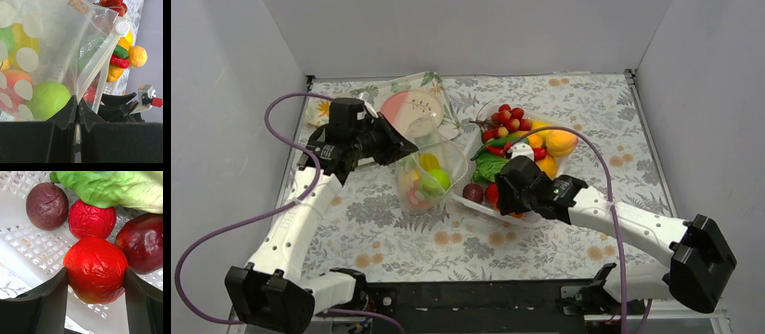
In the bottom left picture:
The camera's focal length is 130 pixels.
Question: Would a 8 centimetres slot accommodate the red fruit at pixel [96, 262] widthwise?
(a) Yes
(b) No
Answer: a

Question: distance from camera to the red fruit at pixel [96, 262]?
(a) 21.9 centimetres
(b) 11.7 centimetres
Answer: b

